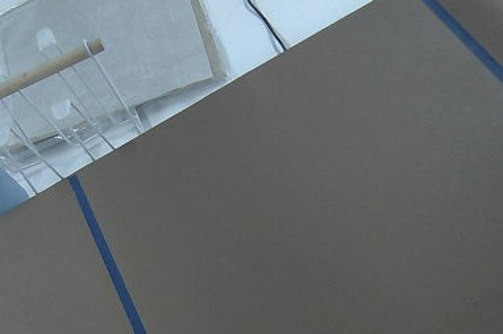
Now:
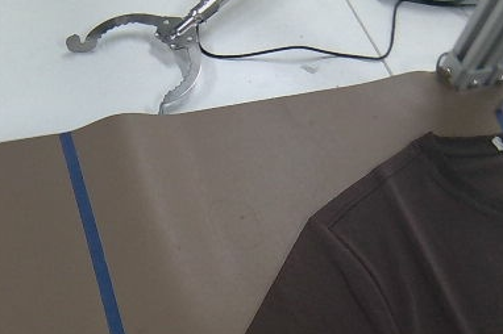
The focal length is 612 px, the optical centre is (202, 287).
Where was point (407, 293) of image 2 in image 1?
out of view
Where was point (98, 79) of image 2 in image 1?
out of view
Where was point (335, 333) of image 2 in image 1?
out of view
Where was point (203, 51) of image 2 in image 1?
out of view
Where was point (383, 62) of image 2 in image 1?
out of view
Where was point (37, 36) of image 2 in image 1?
out of view
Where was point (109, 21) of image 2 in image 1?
out of view
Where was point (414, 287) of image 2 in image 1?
out of view
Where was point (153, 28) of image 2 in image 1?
out of view
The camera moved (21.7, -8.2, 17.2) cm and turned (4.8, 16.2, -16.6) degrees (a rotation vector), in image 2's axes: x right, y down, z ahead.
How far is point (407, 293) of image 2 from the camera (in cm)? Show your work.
In image 1: out of view, so can't triangulate
Estimated depth ≈ 48.0 cm
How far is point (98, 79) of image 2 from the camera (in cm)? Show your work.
In image 1: out of view, so can't triangulate
Estimated depth ≈ 68.6 cm
